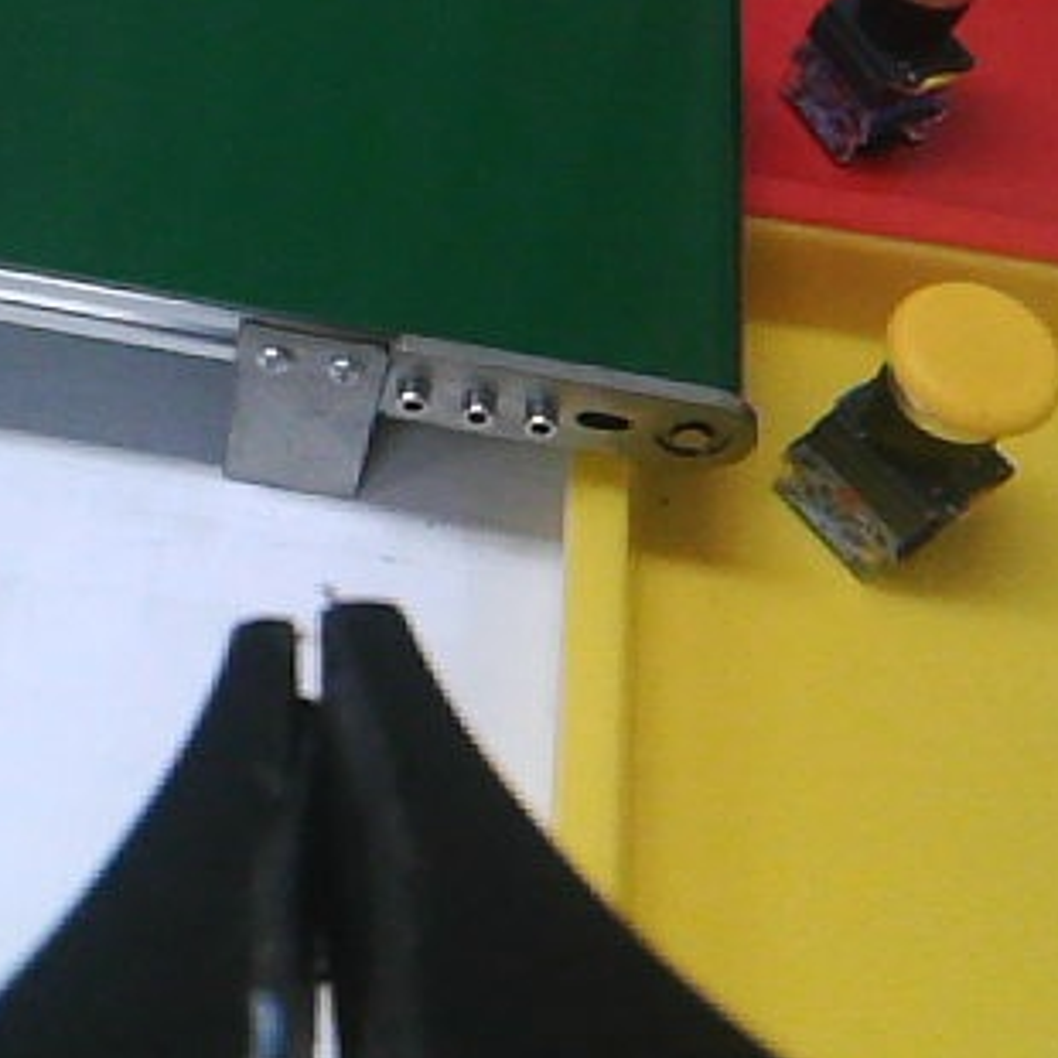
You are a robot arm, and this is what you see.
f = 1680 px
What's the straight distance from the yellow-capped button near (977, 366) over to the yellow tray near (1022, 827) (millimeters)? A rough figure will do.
108
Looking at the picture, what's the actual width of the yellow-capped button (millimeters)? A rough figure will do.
36
